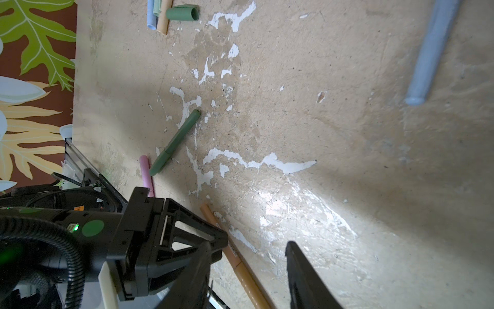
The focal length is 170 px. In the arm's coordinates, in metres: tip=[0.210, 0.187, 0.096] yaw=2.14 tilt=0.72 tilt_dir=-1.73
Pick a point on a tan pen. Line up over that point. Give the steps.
Tan pen: at (244, 276)
Spot straight below the gripper: (294, 208)
Offset right in the image ≈ -0.053 m
Offset up in the image ≈ -0.076 m
Image right, in the arm's axes = (cos(yaw), sin(yaw)) = (cos(2.14), sin(2.14)) = (-0.539, 0.842)
Image up, in the arm's axes = (-sin(yaw), cos(yaw)) = (-0.842, -0.539)
Move = offset right × image right + offset up × image up = -0.053 × (-0.539, 0.842) + (-0.076) × (-0.842, -0.539) = (0.093, -0.004) m
Goal = tip + move = (0.210, 0.187) + (0.093, -0.004) = (0.303, 0.183) m
Length of the move = √(0.093² + (-0.004)²) = 0.093 m
Lined up before moving (within 0.02 m)? 0.093 ≥ 0.02, so no
